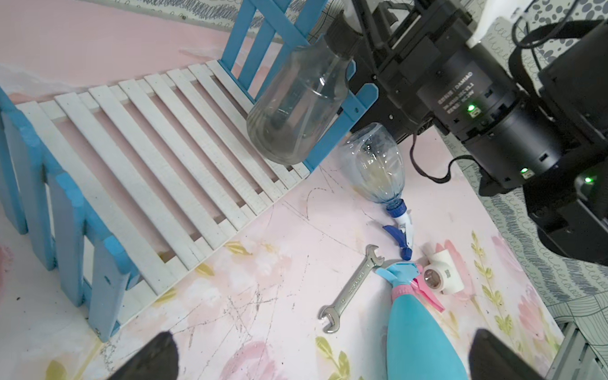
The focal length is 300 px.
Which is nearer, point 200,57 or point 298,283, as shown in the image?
point 298,283

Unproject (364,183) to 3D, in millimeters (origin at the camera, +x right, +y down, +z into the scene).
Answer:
(95, -11, 466)

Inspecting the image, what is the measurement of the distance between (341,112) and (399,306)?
0.805 feet

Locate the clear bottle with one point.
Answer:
[377,166]

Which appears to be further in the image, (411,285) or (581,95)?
(411,285)

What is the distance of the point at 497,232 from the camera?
0.68 meters

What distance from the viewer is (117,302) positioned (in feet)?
0.59

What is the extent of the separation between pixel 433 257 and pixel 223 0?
0.54 metres

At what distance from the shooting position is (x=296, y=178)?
42.7cm

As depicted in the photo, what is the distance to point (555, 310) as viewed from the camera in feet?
2.25

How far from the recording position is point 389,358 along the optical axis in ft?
1.16

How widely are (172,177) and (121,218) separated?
62mm

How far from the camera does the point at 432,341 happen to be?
33.8cm

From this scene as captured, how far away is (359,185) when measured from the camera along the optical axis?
0.48 meters

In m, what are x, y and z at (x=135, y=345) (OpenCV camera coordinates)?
(-0.140, 0.121, 0.270)

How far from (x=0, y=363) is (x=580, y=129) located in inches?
16.65

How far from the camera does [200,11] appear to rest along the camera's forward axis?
0.52 meters

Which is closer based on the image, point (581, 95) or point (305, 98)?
point (581, 95)
